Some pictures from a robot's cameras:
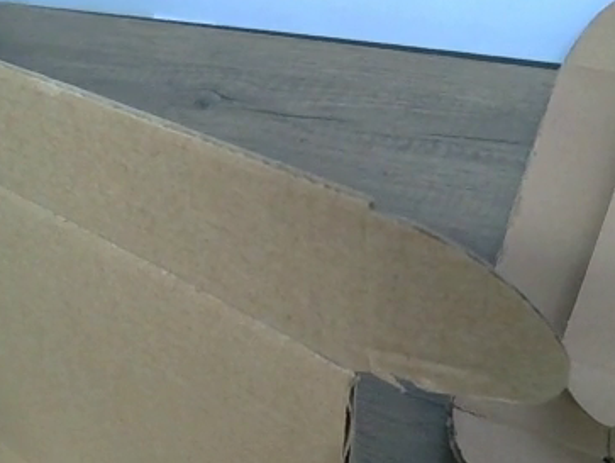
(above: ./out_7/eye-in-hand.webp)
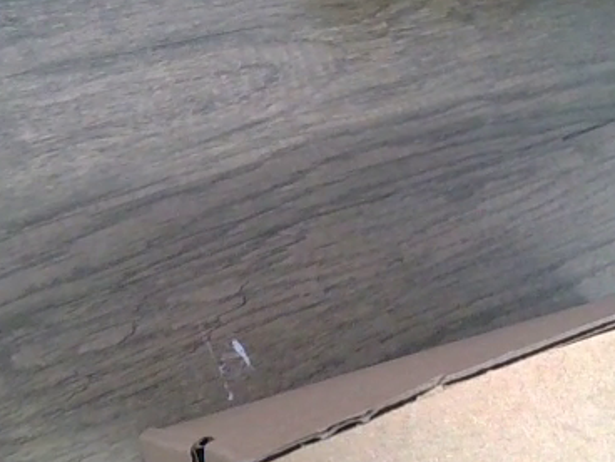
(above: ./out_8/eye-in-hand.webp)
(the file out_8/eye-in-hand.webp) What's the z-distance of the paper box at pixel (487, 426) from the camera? About 4.6 inches from the camera.
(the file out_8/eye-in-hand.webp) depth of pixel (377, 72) About 12.6 inches.
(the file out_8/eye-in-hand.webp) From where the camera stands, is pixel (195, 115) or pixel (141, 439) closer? Pixel (141, 439), by the look of it.
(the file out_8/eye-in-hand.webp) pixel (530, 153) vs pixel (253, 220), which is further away Pixel (530, 153) is deeper.
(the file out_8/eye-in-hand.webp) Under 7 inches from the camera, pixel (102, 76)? No.
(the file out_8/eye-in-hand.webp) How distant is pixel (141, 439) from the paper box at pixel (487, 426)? roughly 5.9 inches
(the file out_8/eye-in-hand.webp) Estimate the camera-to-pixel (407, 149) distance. The depth is 12.1 inches.
